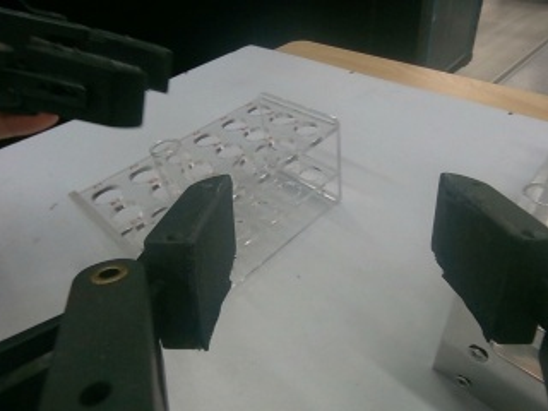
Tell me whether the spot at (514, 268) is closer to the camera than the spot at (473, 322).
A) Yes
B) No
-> A) Yes
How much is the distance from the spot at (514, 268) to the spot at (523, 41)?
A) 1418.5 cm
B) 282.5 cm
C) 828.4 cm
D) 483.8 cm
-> B) 282.5 cm
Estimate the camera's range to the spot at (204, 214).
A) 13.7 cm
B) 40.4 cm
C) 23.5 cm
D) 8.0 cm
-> D) 8.0 cm
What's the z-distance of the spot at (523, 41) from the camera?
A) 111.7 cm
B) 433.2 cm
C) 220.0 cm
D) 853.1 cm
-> C) 220.0 cm
